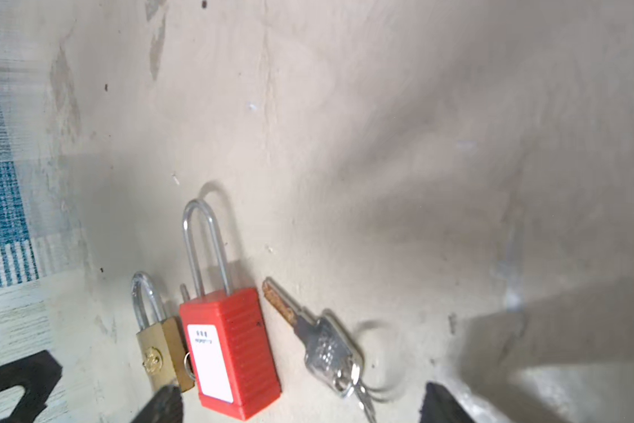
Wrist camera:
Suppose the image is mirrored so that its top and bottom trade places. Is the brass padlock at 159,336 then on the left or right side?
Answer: Left.
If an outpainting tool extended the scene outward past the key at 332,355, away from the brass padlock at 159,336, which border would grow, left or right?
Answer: Right.
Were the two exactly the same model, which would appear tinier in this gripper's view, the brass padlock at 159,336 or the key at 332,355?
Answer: The brass padlock.
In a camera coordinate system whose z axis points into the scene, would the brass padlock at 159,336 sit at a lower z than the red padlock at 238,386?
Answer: No.
